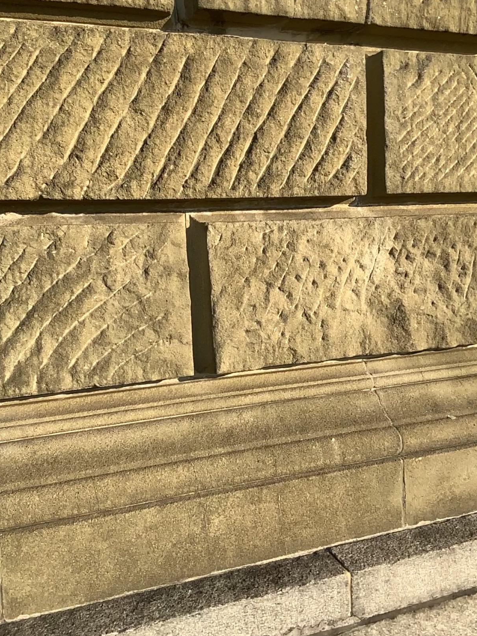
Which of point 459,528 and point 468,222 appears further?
point 468,222

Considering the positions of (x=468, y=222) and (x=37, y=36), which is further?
(x=468, y=222)

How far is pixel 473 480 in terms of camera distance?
2.07 metres

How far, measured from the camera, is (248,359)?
6.13 feet

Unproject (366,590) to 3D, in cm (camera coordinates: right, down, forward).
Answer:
(36, 76, 178)

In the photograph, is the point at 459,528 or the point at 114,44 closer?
the point at 114,44

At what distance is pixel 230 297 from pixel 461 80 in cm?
107

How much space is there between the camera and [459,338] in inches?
84.5

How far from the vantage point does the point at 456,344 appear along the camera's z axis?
7.04 feet

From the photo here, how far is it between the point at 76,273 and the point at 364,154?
95 centimetres

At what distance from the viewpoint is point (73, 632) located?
5.05 feet

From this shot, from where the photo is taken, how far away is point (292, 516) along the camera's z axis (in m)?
1.84

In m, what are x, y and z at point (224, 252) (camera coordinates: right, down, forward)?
(-0.04, -0.19, 1.81)

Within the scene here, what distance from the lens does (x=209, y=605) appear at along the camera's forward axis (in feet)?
5.30

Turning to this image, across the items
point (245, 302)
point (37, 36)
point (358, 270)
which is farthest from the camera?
point (358, 270)

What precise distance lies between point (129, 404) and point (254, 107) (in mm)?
925

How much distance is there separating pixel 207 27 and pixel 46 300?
879mm

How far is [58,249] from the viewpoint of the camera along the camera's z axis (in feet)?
5.37

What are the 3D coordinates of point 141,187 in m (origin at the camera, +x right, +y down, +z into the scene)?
(-0.26, -0.35, 1.70)

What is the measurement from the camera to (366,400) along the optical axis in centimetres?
203

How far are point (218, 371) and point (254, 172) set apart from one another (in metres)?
0.59

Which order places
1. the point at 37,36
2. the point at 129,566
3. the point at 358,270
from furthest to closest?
the point at 358,270 > the point at 129,566 > the point at 37,36

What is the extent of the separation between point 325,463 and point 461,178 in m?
1.03
